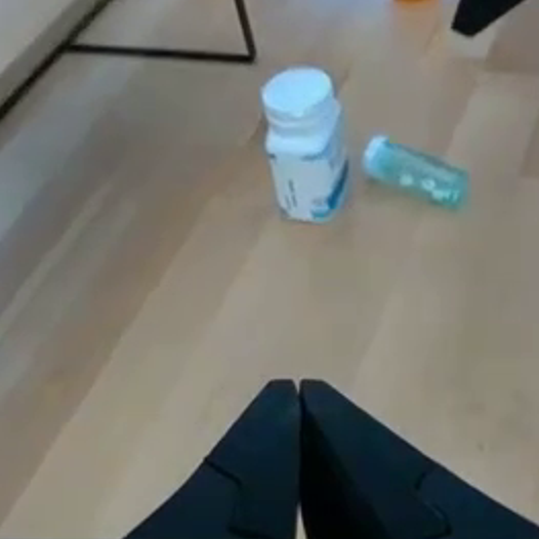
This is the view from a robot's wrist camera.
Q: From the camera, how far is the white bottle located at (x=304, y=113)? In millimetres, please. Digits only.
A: 359
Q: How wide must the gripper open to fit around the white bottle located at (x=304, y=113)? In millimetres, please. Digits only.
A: 45
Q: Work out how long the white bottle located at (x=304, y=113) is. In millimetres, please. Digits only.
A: 91
